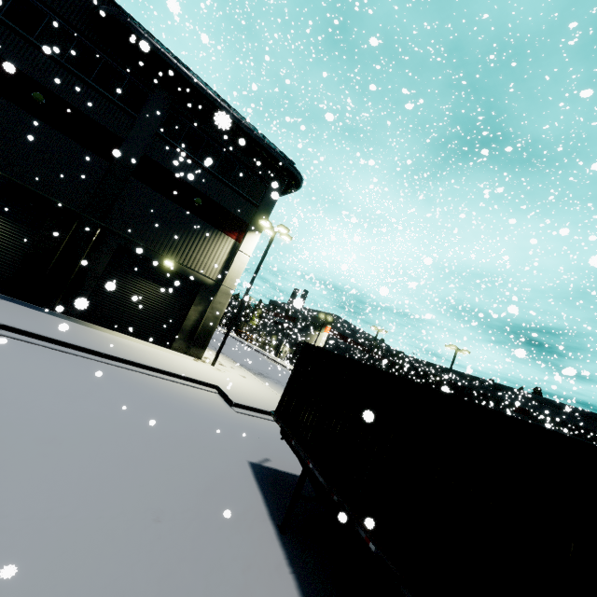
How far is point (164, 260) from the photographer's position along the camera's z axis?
56.9 feet

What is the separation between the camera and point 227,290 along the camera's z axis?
63.8 ft

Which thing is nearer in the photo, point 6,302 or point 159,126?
point 6,302

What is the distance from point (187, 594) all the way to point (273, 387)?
18931mm

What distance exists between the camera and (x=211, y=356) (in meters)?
22.2

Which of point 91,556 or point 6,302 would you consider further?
point 6,302

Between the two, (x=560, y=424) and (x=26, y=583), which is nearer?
(x=26, y=583)

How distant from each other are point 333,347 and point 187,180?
39179mm

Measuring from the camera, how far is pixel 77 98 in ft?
47.3

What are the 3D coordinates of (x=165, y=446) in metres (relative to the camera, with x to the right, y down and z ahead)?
(-3.16, 3.52, 7.11)

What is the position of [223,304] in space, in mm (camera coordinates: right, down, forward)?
(-4882, 394, 19406)

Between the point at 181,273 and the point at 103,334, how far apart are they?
5.37 m

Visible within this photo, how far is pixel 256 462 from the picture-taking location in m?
8.42

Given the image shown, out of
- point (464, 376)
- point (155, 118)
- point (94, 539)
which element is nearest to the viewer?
point (94, 539)

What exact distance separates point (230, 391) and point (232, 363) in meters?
9.72

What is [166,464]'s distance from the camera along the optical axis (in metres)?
6.39

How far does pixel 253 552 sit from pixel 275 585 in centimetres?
63

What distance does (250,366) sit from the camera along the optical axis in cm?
2903

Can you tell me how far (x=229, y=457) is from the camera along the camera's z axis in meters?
7.98

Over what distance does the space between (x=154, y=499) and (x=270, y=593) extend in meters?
2.39

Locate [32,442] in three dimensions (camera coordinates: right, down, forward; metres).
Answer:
(-4.68, 2.53, 5.25)

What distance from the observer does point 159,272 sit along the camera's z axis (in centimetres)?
1759

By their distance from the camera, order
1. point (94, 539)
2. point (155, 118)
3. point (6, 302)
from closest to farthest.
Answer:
point (94, 539) → point (6, 302) → point (155, 118)
